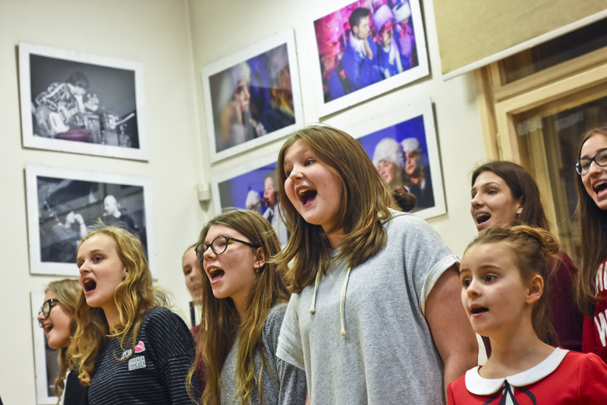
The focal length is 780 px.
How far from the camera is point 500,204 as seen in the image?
379 cm

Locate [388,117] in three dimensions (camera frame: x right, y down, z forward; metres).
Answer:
(0.73, -0.73, 6.67)

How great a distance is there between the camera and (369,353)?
256 centimetres

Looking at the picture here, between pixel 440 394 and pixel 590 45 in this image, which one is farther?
pixel 590 45

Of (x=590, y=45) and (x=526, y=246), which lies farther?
(x=590, y=45)

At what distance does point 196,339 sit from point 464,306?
205 centimetres

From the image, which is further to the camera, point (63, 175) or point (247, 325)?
point (63, 175)

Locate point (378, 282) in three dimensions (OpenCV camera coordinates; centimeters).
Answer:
(25, 27, 263)

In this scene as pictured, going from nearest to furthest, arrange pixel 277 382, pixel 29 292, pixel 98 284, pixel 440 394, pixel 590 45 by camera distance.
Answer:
1. pixel 440 394
2. pixel 277 382
3. pixel 98 284
4. pixel 590 45
5. pixel 29 292

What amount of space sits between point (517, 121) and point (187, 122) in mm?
3971

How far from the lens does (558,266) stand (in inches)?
125

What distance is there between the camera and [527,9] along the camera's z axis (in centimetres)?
550

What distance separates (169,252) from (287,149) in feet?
17.0

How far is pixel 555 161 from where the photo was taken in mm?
5578

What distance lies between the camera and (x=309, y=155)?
118 inches

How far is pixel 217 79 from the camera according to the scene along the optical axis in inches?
331

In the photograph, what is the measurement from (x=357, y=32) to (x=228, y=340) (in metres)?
3.97

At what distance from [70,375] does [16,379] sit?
223cm

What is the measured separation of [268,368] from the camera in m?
3.54

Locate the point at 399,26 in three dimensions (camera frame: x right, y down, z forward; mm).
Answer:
(817, -1496, 6664)

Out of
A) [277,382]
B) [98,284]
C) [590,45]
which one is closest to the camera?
[277,382]

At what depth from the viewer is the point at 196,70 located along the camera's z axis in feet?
28.8

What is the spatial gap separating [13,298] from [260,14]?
12.1 feet
